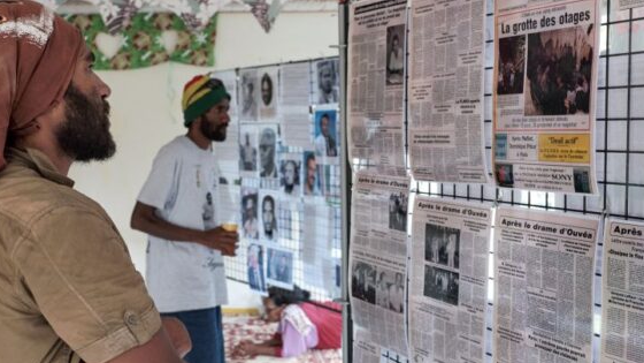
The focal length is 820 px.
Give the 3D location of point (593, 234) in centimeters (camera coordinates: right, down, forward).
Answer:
(43, 8, 132)

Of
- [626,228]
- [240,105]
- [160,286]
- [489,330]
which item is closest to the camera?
[626,228]

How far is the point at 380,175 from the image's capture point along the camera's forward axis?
1.93 meters

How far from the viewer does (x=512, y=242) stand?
147 cm

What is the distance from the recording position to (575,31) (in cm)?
131

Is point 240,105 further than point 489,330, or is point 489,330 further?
point 240,105

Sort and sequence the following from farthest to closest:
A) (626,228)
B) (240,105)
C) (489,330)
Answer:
(240,105)
(489,330)
(626,228)

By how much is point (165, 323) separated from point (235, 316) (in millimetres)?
5857

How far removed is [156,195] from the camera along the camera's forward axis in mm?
3195

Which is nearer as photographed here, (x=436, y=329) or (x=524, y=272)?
(x=524, y=272)

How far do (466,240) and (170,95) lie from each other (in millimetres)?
5818

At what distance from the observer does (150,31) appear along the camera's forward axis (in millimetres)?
6870

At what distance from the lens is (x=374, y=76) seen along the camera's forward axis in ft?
6.30

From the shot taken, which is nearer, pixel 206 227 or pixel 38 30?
pixel 38 30

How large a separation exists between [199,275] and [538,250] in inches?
78.5

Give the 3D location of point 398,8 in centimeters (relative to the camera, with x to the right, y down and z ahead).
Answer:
(17, -38, 181)

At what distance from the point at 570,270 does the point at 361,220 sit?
0.72 m

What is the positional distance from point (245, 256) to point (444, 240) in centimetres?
294

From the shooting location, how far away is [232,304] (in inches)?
295

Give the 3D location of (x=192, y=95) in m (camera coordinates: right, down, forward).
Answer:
(-0.55, -0.37, 3.48)

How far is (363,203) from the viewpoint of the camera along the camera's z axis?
1997 mm

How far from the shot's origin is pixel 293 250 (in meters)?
4.01

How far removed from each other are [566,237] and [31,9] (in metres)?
1.00
